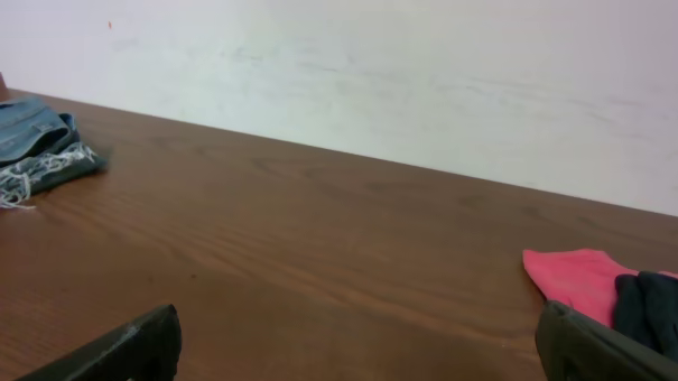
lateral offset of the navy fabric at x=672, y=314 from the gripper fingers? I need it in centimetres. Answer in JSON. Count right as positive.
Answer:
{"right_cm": 26.0}
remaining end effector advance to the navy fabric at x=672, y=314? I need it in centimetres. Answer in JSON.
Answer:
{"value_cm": 16.0}
